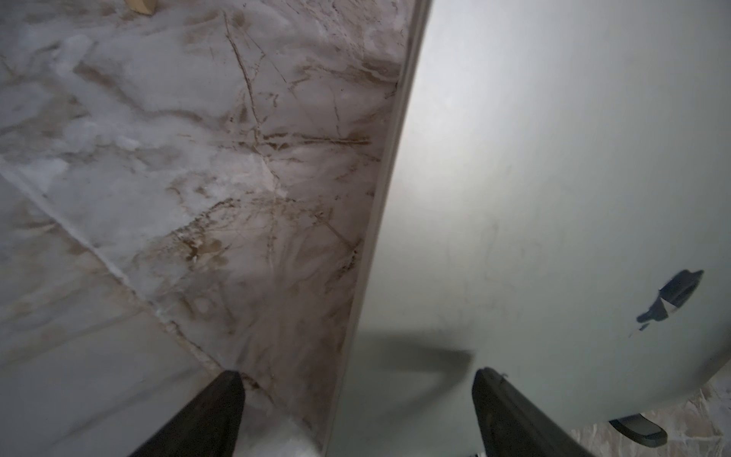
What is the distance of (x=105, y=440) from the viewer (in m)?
0.112

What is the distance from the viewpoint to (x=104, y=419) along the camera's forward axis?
0.114 metres

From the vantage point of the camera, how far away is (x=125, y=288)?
0.421ft

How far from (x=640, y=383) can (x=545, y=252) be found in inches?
5.82

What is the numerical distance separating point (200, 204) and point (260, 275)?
2.06 inches

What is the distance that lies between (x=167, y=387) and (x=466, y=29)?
172 mm

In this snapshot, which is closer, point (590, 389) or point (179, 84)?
point (590, 389)

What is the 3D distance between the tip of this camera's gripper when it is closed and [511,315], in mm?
61

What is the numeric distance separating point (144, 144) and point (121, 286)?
0.251 feet

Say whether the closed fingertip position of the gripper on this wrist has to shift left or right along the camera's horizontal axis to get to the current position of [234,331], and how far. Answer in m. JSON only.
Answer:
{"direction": "left", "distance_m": 0.068}

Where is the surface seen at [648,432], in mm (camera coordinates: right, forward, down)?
(207, 184, 130)

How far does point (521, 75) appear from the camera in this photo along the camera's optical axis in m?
0.061

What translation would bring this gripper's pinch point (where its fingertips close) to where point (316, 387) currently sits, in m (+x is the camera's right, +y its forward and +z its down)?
(-0.025, 0.047, 0.027)

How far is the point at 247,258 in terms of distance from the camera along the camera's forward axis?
0.149m

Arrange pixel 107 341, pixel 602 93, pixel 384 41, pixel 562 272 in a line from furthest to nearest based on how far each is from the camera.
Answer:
pixel 384 41 > pixel 107 341 > pixel 562 272 > pixel 602 93

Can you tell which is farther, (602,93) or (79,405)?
(79,405)

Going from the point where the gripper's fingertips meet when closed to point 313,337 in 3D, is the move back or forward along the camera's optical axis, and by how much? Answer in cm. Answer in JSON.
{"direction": "forward", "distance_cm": 5.3}

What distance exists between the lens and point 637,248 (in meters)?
0.102

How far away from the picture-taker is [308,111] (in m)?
0.188

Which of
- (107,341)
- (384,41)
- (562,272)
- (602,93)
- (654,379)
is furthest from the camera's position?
(384,41)

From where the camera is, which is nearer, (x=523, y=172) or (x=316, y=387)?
(x=523, y=172)

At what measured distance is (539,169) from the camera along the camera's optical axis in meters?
0.075

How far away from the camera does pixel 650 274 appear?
112 millimetres

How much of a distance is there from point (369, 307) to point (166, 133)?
162 mm

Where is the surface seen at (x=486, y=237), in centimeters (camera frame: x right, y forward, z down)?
(3.9, 8.0, 0.0)

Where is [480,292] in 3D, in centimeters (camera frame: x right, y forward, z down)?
(4.1, 8.8, 1.7)

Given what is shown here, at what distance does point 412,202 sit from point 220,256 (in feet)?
0.402
